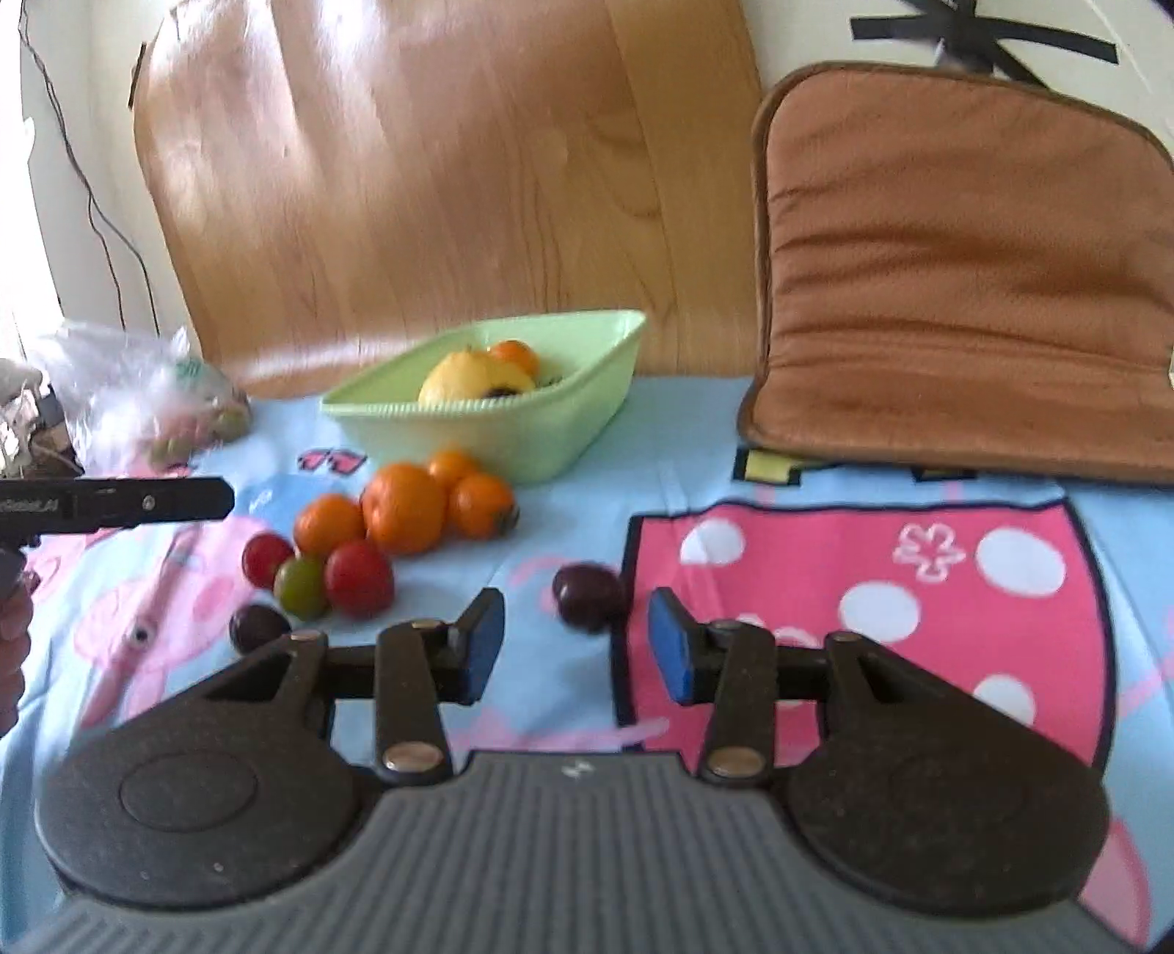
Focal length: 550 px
Would nudging the camera rightward bring the plastic bag located at (140, 390) closer to the middle of the view?
Answer:
no
Which side of the frame should the arm head for if it wants to touch the brown cushion located at (962, 279): left or right?
Answer:
right
